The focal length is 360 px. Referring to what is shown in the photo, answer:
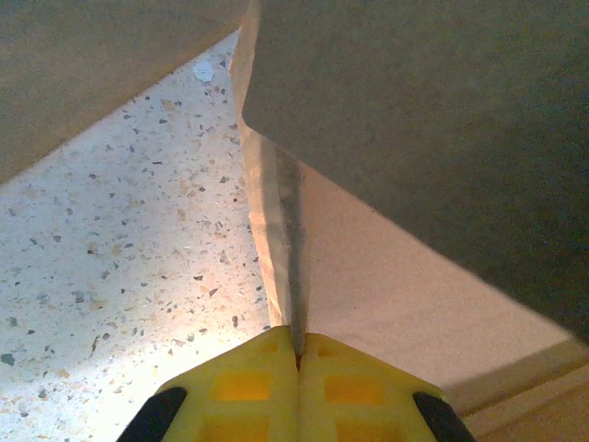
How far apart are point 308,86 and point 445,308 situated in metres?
0.114

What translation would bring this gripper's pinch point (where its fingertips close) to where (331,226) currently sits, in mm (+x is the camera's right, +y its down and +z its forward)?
(14, -32, 50)

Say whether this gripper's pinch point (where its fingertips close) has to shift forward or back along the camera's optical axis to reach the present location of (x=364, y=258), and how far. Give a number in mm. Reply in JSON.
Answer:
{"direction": "forward", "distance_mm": 54}

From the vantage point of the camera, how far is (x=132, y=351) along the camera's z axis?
125 millimetres

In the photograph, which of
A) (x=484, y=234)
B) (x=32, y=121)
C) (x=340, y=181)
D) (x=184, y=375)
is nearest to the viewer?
(x=184, y=375)

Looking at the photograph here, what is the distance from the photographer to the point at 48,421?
11.7 cm

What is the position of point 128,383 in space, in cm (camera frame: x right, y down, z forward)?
(-5.8, 5.7, 12.4)

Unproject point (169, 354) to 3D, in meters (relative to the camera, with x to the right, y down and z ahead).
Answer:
(-0.045, 0.048, 0.129)

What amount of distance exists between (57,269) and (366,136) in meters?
0.123

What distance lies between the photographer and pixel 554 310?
180 millimetres

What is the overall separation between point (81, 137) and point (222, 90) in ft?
0.168

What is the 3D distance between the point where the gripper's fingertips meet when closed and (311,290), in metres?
0.049

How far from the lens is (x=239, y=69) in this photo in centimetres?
13.5

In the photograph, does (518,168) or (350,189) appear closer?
(350,189)

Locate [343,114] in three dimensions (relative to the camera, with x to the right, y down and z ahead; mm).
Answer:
(20, -42, 143)

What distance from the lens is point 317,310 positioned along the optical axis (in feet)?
0.469

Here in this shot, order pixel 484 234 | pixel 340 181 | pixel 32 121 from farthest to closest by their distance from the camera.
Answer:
pixel 484 234 → pixel 340 181 → pixel 32 121

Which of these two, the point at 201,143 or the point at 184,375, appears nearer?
the point at 184,375

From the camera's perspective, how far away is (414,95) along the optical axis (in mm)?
150

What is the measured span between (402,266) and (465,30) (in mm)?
102

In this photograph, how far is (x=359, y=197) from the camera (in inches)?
5.75

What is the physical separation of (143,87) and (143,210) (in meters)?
0.043

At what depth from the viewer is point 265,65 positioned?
0.136 meters

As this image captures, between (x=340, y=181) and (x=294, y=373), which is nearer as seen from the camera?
(x=294, y=373)

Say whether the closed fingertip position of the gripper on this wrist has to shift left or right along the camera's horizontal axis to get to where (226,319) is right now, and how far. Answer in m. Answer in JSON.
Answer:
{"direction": "left", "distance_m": 0.027}

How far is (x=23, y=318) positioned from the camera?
11.4 cm

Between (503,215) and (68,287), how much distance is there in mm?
184
